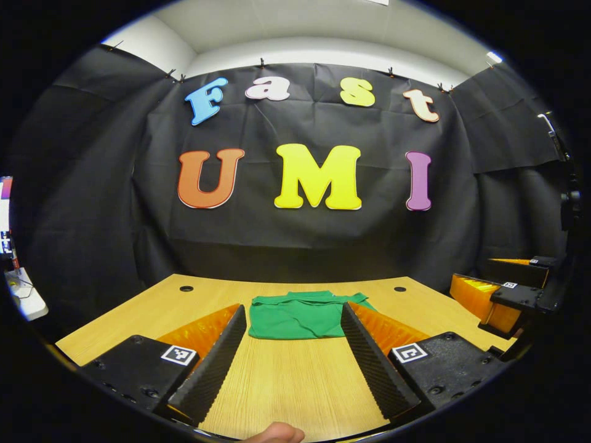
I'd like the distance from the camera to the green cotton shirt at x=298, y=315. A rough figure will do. I'd estimate 486 millimeters.
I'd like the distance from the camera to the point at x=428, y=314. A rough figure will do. Maybe 417 millimeters.
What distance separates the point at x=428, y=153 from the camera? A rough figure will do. Maybe 708 millimeters.
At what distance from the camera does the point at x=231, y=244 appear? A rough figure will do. That's 741 millimeters.
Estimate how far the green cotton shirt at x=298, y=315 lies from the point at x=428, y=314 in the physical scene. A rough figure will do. Roughly 386 millimeters.
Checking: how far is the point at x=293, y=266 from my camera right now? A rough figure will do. That's 757 millimeters.
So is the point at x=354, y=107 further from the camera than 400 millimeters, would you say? yes
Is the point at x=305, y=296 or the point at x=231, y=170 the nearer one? Closer: the point at x=305, y=296
